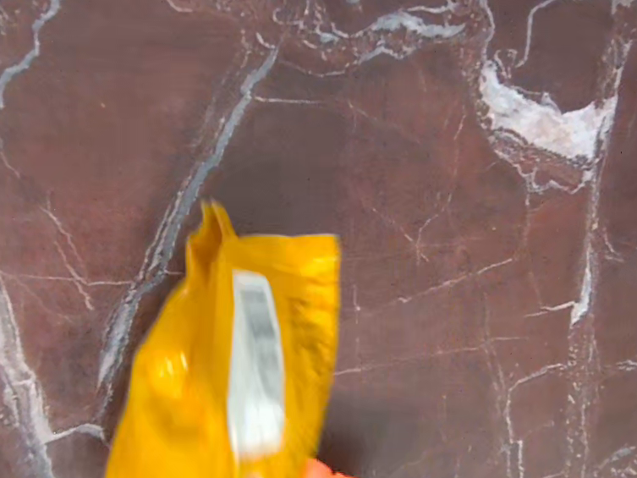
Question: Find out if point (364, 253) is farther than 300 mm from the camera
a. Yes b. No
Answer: b.

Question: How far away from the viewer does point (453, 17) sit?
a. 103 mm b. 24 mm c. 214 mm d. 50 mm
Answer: c.

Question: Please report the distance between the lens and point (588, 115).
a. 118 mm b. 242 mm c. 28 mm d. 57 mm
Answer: b.

